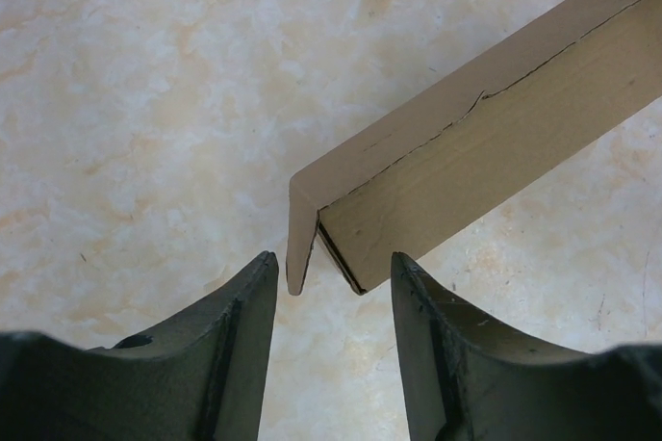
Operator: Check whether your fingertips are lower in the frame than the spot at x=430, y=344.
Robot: no
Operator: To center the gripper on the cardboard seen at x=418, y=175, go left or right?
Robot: right
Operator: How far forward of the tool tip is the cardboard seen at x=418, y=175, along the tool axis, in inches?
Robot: 2.2 inches
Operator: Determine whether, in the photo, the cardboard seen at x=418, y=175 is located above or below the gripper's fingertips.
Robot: above
